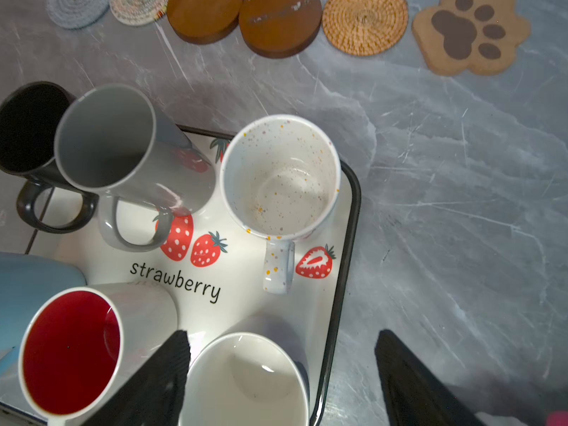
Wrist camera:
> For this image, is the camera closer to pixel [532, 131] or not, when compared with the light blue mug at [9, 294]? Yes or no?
no
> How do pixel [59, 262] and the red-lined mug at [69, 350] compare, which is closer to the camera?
red-lined mug at [69, 350]
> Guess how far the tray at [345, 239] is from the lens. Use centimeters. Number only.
24.1
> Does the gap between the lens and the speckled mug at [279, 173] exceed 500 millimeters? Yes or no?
no
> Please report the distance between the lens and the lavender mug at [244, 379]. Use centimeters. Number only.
23.6
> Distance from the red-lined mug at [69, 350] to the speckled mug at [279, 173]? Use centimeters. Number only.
24.9
